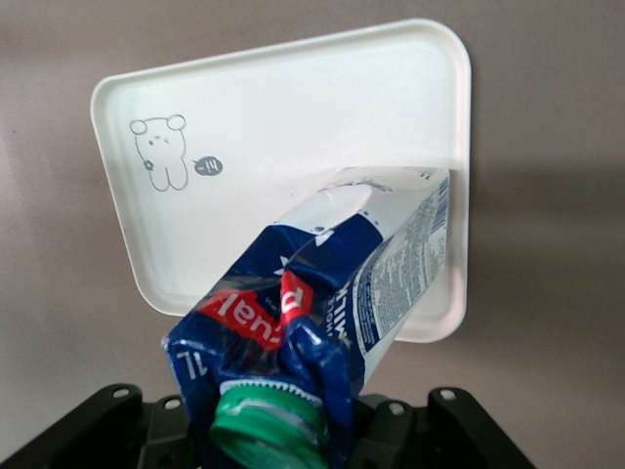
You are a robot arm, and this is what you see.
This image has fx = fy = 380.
the milk seen at x=342, y=293 distance to camera ... 4 inches
